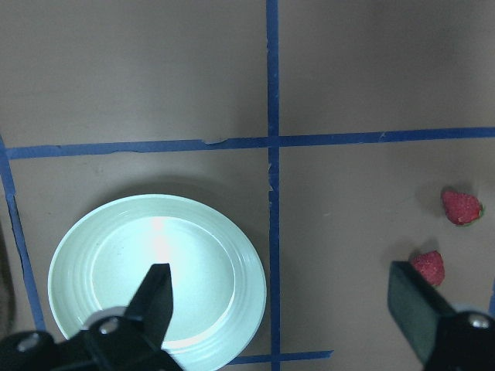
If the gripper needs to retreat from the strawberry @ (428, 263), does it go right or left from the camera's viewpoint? left
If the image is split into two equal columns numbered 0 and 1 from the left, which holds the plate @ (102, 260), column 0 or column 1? column 0
